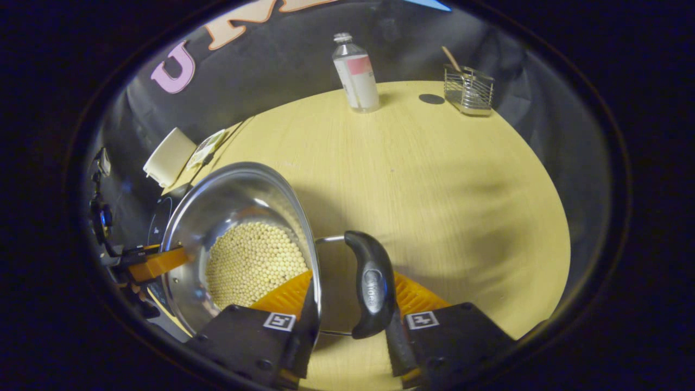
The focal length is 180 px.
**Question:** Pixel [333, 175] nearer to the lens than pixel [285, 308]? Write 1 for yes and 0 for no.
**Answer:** 0

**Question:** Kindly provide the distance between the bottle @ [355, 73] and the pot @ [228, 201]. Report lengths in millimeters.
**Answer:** They're about 291mm apart.

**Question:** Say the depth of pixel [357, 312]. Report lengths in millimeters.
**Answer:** The camera is 132mm from pixel [357, 312].

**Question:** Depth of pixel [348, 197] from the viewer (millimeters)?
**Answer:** Around 203mm.

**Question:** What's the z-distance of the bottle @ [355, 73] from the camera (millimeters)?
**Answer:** It's about 211mm away.

